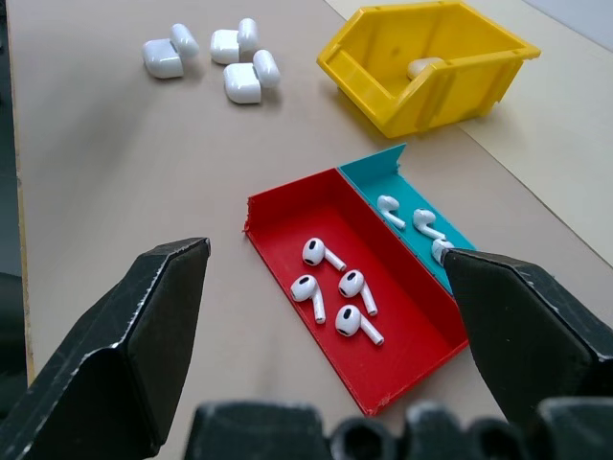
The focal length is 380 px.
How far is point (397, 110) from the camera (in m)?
0.310
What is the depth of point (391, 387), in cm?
20.1
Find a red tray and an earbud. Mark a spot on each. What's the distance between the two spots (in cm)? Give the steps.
Red tray: at (418, 320), depth ≈ 22.9 cm
Earbud: at (350, 320), depth ≈ 21.4 cm
Gap across the image ≈ 4.3 cm
Depth gap = 22.9 - 21.4 = 1.5 cm
Total distance = √(gap across the image² + depth gap²) = √(4.3² + 1.5²) = 4.6 cm
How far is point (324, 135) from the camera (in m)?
0.336
